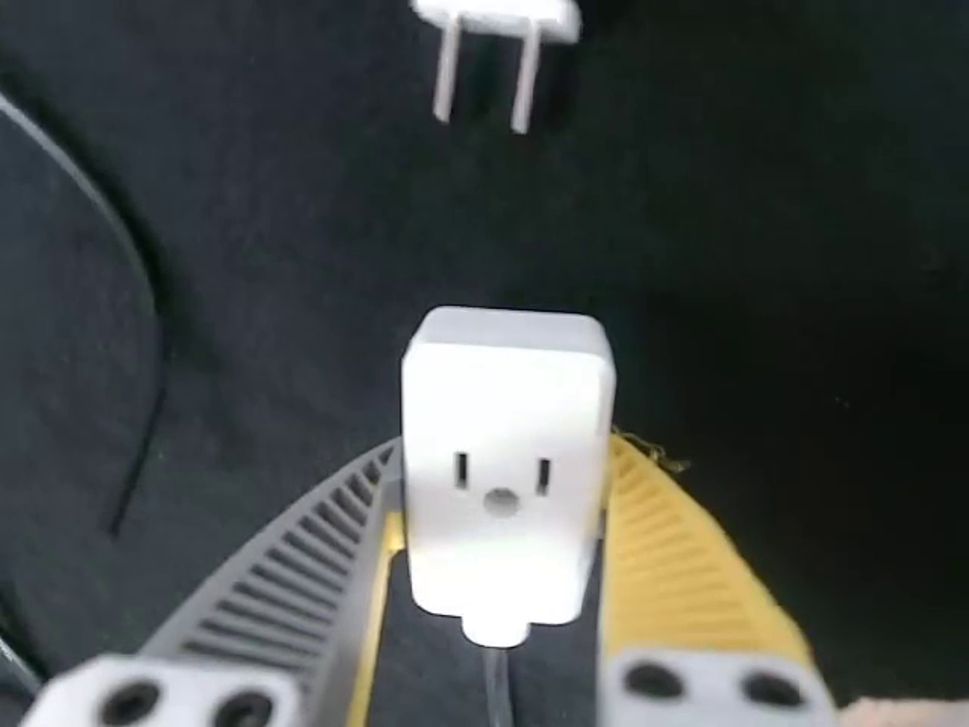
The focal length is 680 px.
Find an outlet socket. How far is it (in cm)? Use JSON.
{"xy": [509, 402], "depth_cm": 10.3}
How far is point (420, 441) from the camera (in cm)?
10.9
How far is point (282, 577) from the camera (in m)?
0.09
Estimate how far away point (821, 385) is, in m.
0.12
